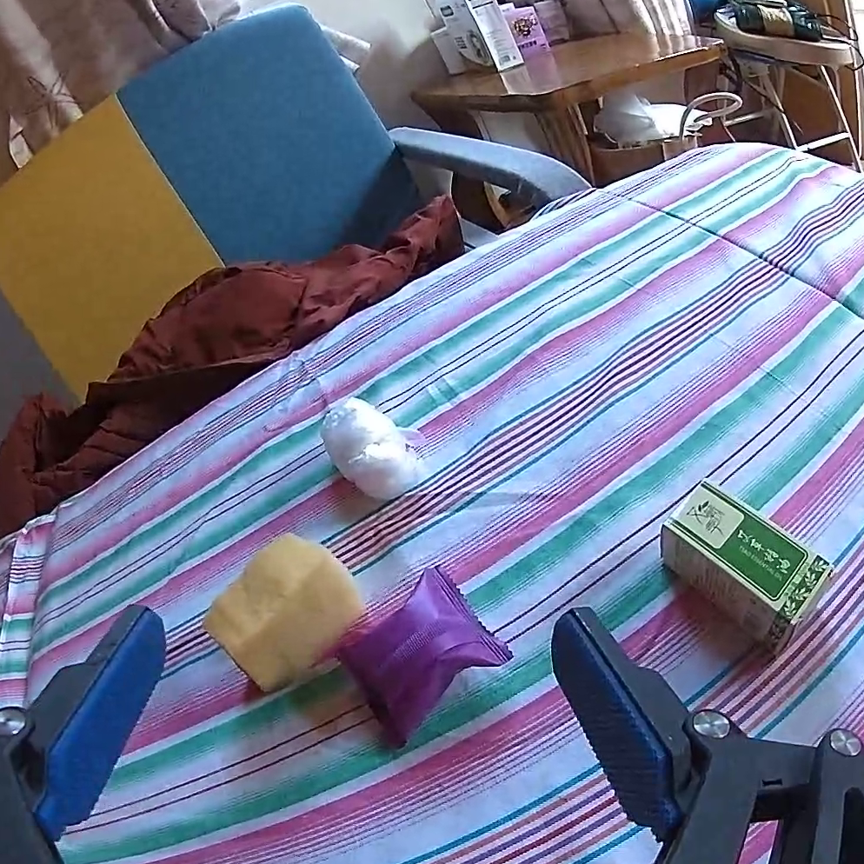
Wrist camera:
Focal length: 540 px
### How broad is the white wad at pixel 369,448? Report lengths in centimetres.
4.3 centimetres

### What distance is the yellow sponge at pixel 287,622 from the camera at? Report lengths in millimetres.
224 millimetres

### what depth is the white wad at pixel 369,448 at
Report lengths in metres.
0.296 metres

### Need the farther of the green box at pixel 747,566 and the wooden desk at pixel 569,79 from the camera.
The wooden desk

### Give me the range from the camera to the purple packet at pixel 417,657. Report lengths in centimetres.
20.2 centimetres

